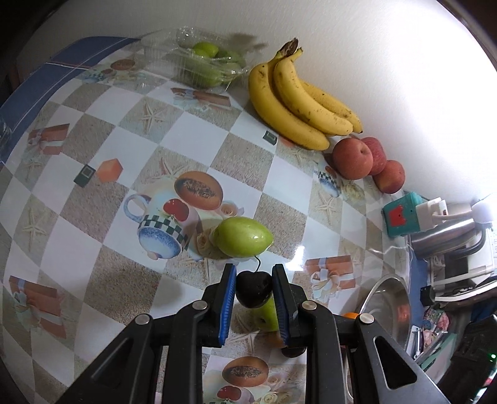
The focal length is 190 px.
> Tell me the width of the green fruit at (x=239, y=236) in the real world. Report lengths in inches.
1.7 in
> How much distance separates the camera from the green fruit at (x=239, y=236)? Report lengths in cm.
16.0 cm
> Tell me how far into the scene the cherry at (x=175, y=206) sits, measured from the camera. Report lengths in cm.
17.9 cm
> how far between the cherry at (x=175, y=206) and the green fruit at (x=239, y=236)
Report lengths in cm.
7.3 cm
